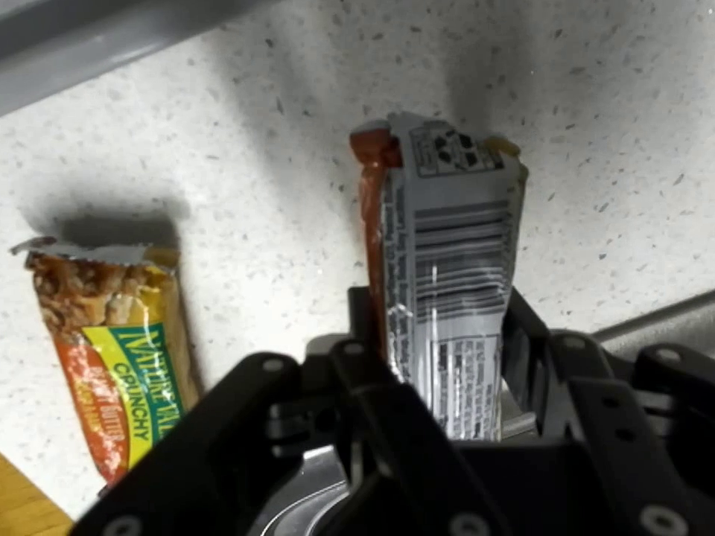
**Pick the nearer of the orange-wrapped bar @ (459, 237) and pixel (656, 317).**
The orange-wrapped bar @ (459, 237)

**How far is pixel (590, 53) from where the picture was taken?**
6.9 inches

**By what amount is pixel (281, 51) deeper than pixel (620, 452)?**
2.9 inches

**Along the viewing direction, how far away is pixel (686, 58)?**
7.1 inches

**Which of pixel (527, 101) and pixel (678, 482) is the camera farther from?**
Pixel (527, 101)

